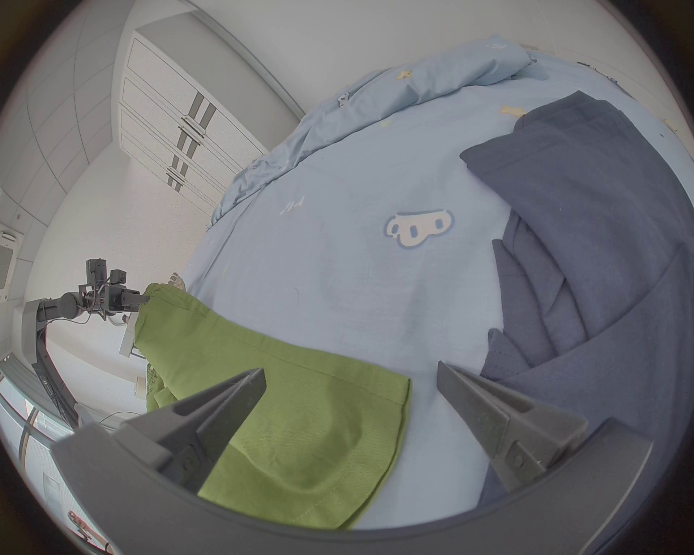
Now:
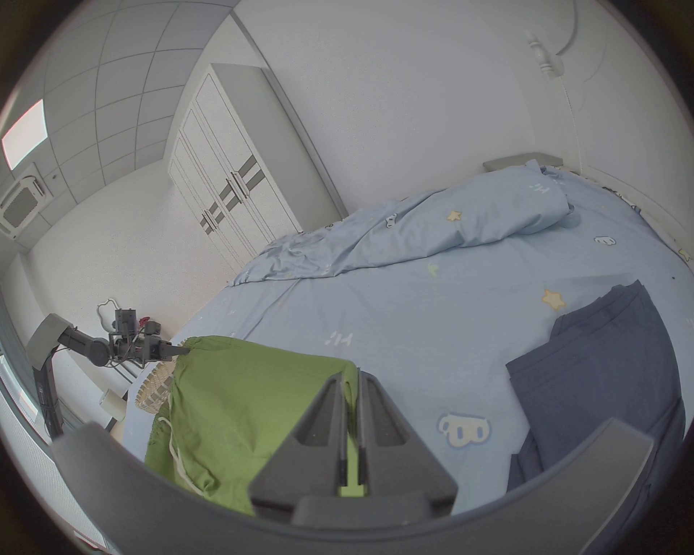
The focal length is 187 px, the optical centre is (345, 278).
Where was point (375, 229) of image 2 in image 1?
[327, 111]
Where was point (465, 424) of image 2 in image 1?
[419, 221]
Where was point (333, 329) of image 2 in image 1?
[288, 201]
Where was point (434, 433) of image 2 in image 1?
[381, 238]
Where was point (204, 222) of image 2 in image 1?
[171, 181]
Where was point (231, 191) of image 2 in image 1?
[187, 137]
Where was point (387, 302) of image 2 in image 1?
[338, 161]
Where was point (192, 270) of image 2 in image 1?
[175, 234]
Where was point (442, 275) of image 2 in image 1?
[393, 124]
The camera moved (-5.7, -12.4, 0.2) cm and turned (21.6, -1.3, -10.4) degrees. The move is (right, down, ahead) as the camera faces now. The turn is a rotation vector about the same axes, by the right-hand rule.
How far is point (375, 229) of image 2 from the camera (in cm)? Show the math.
Same point in image 1: (327, 111)
Lens distortion: too large to triangulate
Depth: about 51.6 cm
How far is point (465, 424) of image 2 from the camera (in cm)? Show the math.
Same point in image 1: (419, 221)
Lens distortion: too large to triangulate
Depth: about 13.3 cm
